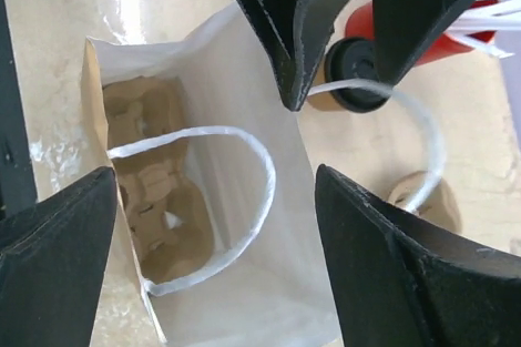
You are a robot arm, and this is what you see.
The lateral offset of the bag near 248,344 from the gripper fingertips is twenty-one millimetres right.
